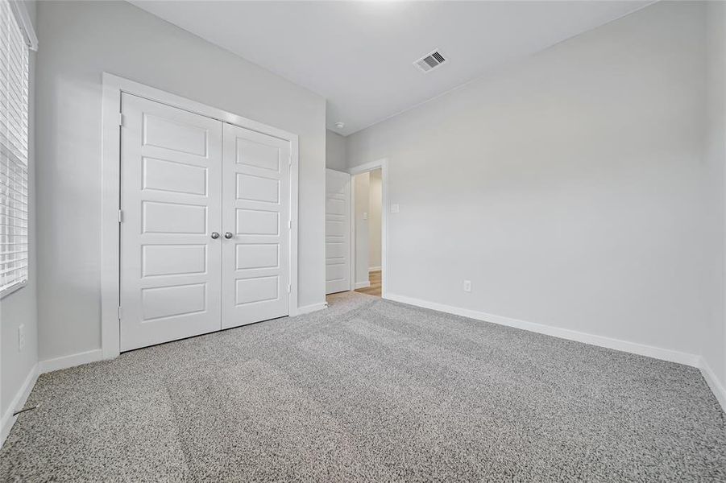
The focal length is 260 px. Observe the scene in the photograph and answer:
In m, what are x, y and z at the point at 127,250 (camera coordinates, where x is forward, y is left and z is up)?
(2.00, 1.78, -0.07)

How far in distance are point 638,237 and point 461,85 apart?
233 cm

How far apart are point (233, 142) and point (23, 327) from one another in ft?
6.25

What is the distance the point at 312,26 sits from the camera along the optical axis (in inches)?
88.7

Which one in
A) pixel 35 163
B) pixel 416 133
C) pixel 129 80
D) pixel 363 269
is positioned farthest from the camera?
pixel 363 269

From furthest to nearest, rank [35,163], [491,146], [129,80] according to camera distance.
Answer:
[491,146] > [129,80] > [35,163]

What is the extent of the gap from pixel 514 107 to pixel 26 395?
4274 mm

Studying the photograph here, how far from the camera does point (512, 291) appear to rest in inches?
108

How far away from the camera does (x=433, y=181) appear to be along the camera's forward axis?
3.45 meters

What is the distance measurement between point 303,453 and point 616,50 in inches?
139

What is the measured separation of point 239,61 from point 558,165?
3.24 metres

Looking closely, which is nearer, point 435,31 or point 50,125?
point 50,125

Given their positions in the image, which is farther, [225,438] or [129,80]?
[129,80]

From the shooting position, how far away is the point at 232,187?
8.34ft

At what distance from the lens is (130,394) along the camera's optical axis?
4.87 feet

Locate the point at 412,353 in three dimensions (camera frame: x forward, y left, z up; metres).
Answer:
(2.06, -0.39, -0.88)

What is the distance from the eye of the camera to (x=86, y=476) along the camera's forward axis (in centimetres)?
97

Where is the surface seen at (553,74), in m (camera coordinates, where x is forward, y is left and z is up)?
(2.48, -1.80, 1.57)

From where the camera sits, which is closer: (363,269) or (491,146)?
(491,146)

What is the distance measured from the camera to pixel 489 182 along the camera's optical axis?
2.93m

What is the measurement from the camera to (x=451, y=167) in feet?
10.7

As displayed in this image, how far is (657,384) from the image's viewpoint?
1641 mm

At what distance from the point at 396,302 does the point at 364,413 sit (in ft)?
8.06
